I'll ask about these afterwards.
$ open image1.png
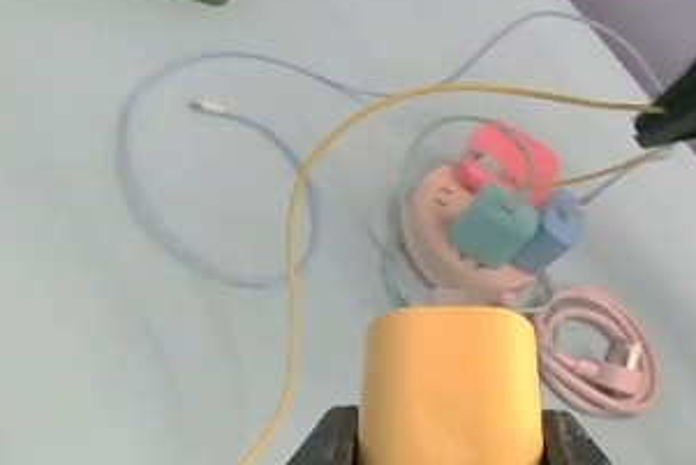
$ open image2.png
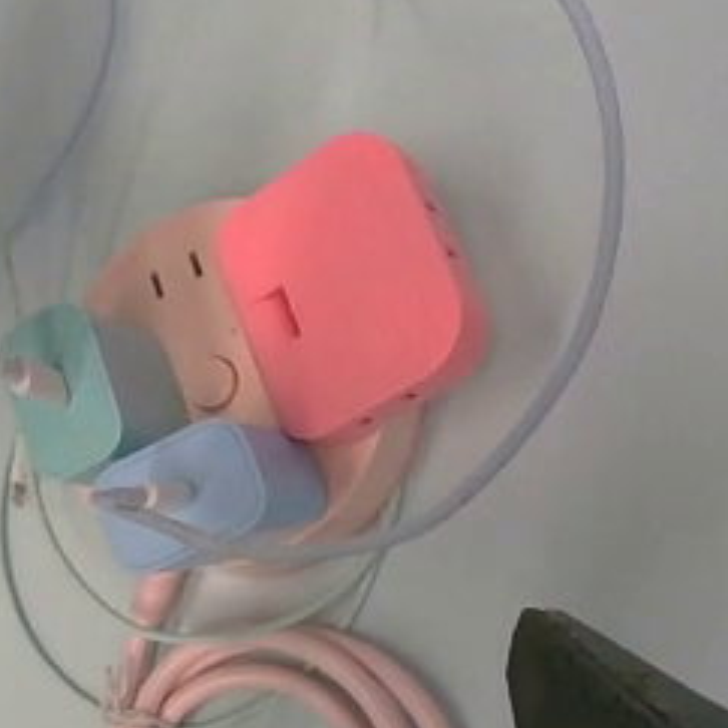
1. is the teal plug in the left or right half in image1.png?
right
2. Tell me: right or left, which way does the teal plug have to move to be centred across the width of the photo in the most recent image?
right
